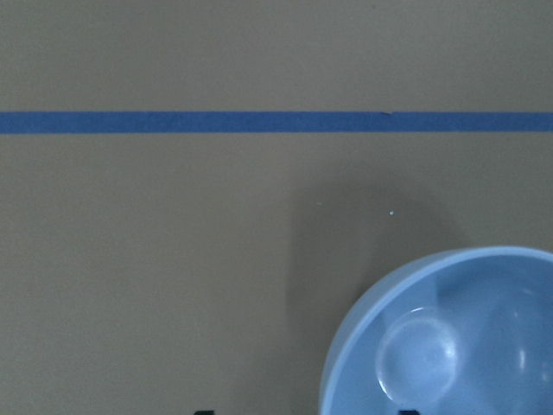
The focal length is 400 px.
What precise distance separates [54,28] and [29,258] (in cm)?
10.4

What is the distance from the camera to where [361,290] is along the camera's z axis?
202 millimetres

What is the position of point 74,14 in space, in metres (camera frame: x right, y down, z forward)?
(-0.090, -0.087, 0.178)

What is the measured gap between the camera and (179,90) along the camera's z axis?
0.608 feet

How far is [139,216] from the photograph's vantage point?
187mm

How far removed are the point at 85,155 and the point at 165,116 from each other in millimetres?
40

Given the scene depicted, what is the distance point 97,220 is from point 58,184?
0.076 feet

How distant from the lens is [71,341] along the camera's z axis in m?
0.189

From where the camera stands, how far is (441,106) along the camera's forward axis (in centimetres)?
20.0

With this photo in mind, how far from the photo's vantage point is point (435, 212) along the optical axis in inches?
7.98

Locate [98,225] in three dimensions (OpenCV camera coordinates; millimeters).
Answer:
(-83, 7, 186)

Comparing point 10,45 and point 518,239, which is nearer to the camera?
point 10,45

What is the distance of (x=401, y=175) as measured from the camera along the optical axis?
0.654 ft

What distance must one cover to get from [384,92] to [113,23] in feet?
0.425

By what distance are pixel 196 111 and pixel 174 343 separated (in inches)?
4.39

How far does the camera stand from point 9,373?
0.187 metres

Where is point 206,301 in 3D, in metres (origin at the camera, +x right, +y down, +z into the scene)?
(-0.034, 0.045, 0.194)

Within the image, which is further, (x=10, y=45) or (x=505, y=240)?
(x=505, y=240)

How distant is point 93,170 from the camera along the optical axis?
18.4cm

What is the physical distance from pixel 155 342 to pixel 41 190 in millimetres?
88

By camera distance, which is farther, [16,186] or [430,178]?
[430,178]
